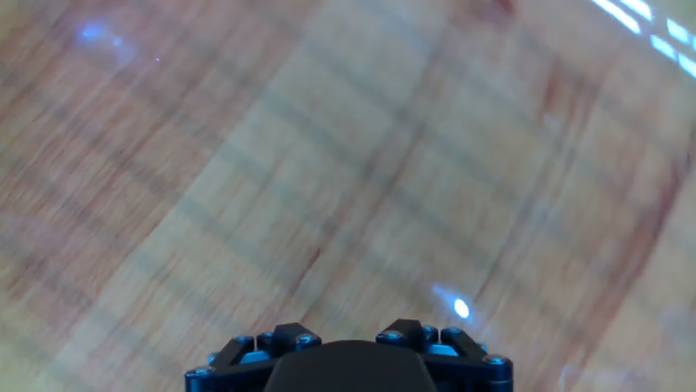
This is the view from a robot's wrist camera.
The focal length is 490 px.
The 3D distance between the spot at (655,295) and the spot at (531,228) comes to 3.4 inches.
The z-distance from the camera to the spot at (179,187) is 11.4 inches.
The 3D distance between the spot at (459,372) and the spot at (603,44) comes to 9.9 inches.
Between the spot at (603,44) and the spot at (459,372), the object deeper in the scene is the spot at (603,44).
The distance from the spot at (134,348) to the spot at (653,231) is 12.4 inches.
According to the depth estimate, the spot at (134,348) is 11.3 inches from the camera.
